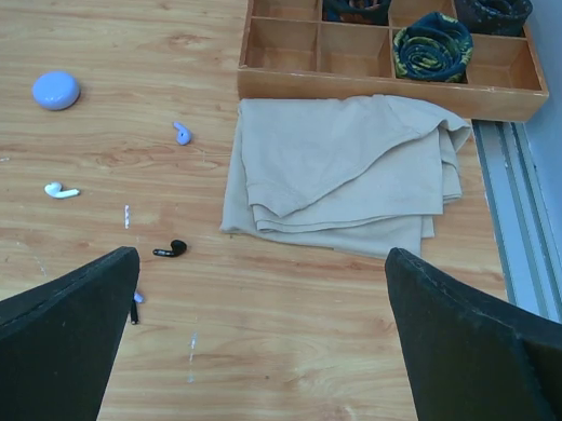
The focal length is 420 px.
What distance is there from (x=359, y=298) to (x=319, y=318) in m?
0.04

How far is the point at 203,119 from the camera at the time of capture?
483 mm

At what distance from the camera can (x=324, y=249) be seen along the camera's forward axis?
416 millimetres

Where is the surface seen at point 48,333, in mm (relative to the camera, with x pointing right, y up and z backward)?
(-52, -27, -93)

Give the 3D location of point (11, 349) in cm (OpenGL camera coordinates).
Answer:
(-5.2, -2.7, -8.1)

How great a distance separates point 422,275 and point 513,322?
0.04 metres

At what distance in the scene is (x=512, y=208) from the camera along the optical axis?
462mm

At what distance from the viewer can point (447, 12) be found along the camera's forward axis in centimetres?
52.9

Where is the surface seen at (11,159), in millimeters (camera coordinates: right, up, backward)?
(-290, 55, -446)

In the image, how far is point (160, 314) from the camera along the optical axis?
0.38 meters

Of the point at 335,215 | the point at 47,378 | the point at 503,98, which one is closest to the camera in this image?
the point at 47,378

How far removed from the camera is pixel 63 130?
1.531 ft

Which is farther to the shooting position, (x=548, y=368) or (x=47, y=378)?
(x=47, y=378)

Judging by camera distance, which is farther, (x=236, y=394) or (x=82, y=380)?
(x=236, y=394)

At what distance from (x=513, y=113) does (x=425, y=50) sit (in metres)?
0.13

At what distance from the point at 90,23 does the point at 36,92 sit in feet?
0.47

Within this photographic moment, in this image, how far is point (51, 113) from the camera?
0.48 m

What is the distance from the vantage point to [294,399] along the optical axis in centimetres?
35.3

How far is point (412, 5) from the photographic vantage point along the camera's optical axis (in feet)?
1.79

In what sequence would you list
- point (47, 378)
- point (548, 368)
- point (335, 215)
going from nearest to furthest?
point (548, 368), point (47, 378), point (335, 215)

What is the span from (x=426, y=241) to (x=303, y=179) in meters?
0.14

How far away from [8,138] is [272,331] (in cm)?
35.8

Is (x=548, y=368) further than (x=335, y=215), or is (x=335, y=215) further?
(x=335, y=215)
